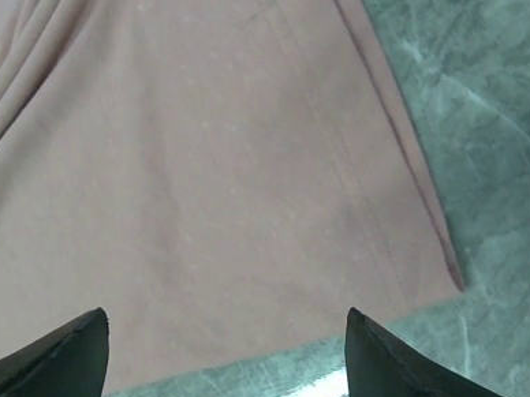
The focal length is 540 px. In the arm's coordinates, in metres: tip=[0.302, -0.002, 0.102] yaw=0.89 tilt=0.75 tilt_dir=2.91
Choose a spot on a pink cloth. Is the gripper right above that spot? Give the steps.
Pink cloth: pixel (152, 128)
Going straight down, the gripper lands at: (314, 259)
Gap right in the picture ≈ -0.077 m
Gap up in the picture ≈ 0.056 m
Picture right, in the arm's axes = (cos(yaw), sin(yaw)) = (cos(0.89), sin(0.89)) = (0.629, 0.777)
Picture up, in the arm's axes = (-sin(yaw), cos(yaw)) = (-0.777, 0.629)
Move = gap right × picture right + gap up × picture up = -0.077 × (0.629, 0.777) + 0.056 × (-0.777, 0.629) = (-0.092, -0.025) m
Goal = tip + move = (0.302, -0.002) + (-0.092, -0.025) = (0.210, -0.027) m
Length of the move = √((-0.092)² + (-0.025)²) = 0.095 m
Lined up (within 0.02 m)? 0.095 ≥ 0.02, so no
